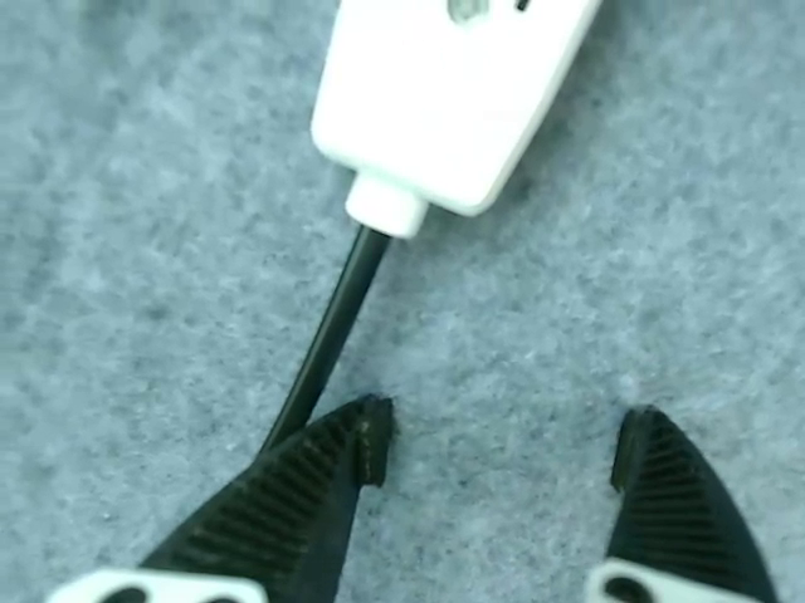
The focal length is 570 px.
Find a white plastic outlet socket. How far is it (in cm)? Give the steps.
Position in the image: (440, 102)
Edges: (313, 118), (542, 118)
Size in pixels = 542 - 313 = 229 px
Real size ≈ 4.1 cm
Distance = focal length · real size / size in pixels = 570 · 4.1 / 229 = 10.2 cm
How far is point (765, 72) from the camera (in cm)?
11.9
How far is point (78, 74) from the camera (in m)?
0.128
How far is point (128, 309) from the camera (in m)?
0.146
